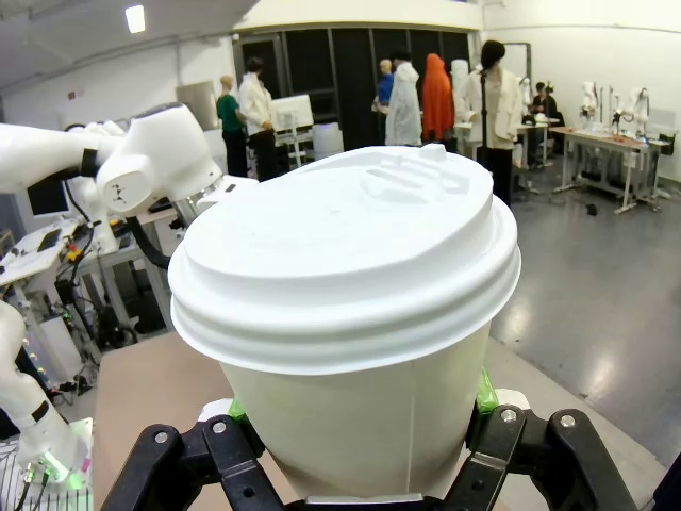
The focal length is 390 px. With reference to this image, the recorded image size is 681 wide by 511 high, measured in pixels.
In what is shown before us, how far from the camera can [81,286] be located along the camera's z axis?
210.0 centimetres

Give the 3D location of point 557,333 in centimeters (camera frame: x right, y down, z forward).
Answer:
(129.0, 41.4, 203.8)

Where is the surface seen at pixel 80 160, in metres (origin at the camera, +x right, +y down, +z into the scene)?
(-0.377, -0.150, 0.459)

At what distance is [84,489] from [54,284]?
1.602 metres

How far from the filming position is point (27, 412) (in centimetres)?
58.3

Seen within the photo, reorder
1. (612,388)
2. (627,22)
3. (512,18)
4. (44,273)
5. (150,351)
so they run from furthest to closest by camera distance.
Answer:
(512,18), (627,22), (44,273), (612,388), (150,351)

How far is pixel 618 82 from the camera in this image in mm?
3890

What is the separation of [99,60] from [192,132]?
619.9cm

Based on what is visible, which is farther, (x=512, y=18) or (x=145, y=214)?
(x=512, y=18)

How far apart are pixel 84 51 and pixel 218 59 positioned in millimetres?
2240

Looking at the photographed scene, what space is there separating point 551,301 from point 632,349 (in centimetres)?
67.7

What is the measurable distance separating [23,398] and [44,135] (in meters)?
0.551

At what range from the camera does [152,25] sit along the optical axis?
13.030 feet

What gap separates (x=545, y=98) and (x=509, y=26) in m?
1.634

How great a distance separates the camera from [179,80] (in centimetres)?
537.0

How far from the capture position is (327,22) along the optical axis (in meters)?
5.655

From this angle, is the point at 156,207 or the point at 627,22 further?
the point at 627,22

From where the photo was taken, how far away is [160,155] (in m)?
0.454

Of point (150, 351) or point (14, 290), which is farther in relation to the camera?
point (14, 290)

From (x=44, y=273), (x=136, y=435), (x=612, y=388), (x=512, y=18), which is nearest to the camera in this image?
(x=136, y=435)

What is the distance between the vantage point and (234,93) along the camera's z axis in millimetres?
4704

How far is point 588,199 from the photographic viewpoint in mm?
4032

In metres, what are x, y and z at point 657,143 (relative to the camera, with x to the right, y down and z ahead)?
(3.970, -1.516, 3.514)
